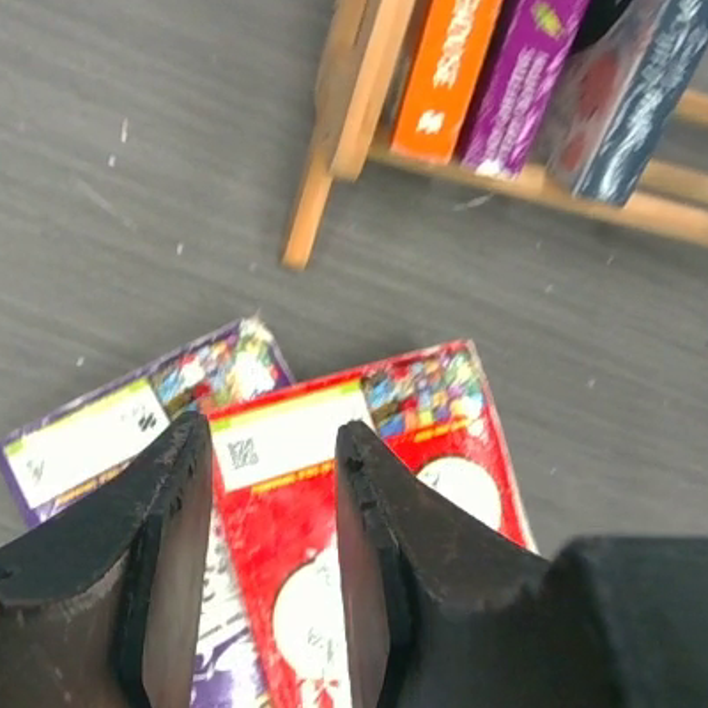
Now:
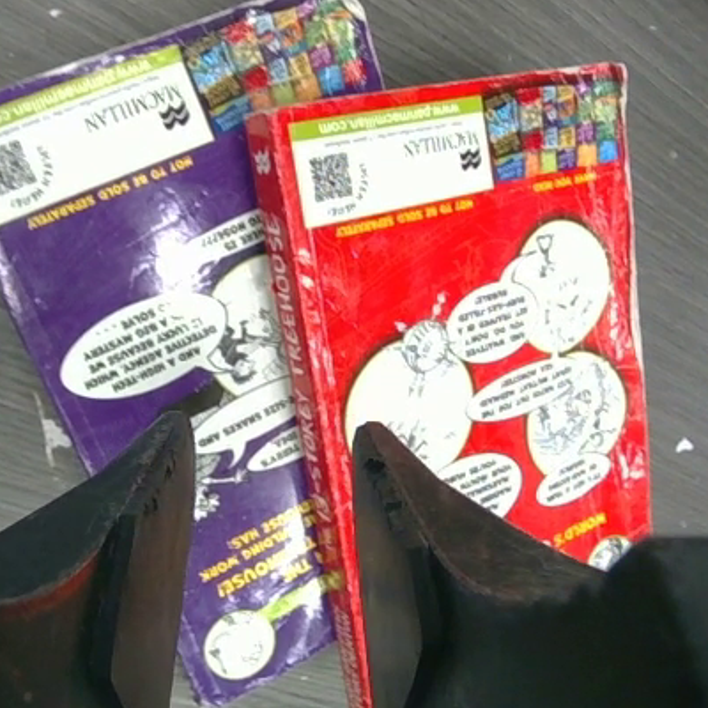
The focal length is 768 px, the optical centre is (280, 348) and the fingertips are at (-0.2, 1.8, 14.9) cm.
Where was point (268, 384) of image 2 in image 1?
[226, 602]
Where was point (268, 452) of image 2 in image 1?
[229, 654]
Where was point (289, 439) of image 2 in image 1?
[247, 643]
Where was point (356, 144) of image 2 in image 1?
[261, 427]
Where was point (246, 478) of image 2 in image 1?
[214, 677]
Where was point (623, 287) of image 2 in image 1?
[510, 503]
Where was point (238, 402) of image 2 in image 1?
[205, 617]
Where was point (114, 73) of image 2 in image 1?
[106, 399]
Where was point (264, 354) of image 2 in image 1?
[222, 579]
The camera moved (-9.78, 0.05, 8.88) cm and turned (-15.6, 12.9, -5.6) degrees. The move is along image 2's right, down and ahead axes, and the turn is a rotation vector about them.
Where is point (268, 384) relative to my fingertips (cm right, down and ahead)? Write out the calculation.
Match in image 1: (226, 602)
Lens distortion: small
Corrected for the turn = (226, 602) rotated by (15.6, -12.9, 5.6) degrees = (38, 375)
Shift in x = 38 - 268 = -230 px
Pixels from centre = 38 - 280 = -242 px
Depth = (focal length × move right - pixels from centre × move ahead) / shift = (768 × (-9.78) - (-242) × 8.88) / (-230) = (-7511.04 - (-2148.96)) / (-230) = -5362.08 / (-230) = 23.3 cm
Right of the camera = (x - centre x) × depth / focal length = (268 - 280) × 23.3 / 768 = -0.4 cm
Down from the camera = (y - centre y) × depth / focal length = (384 - 348) × 23.3 / 768 = 1.1 cm
Offset = (right, down, depth) - fingertips = (-0.4, 1.1, 23.3) - (-0.2, 1.8, 14.9) = (-0.2, -0.7, 8.4) cm
Between the fingers? no
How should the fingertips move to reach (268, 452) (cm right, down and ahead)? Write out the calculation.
Match in image 1: (229, 654)
Lens distortion: small
Corrected for the turn = (229, 654) rotated by (15.6, -12.9, 5.6) degrees = (39, 423)
Shift in x = 39 - 268 = -229 px
Pixels from centre = 39 - 280 = -241 px
Depth = (focal length × move right - pixels from centre × move ahead) / shift = (768 × (-9.78) - (-241) × 8.88) / (-229) = (-7511.04 - (-2140.08)) / (-229) = -5370.96 / (-229) = 23.5 cm
Right of the camera = (x - centre x) × depth / focal length = (268 - 280) × 23.5 / 768 = -0.4 cm
Down from the camera = (y - centre y) × depth / focal length = (452 - 348) × 23.5 / 768 = 3.2 cm
Offset = (right, down, depth) - fingertips = (-0.4, 3.2, 23.5) - (-0.2, 1.8, 14.9) = (-0.2, 1.4, 8.6) cm
Between the fingers? no
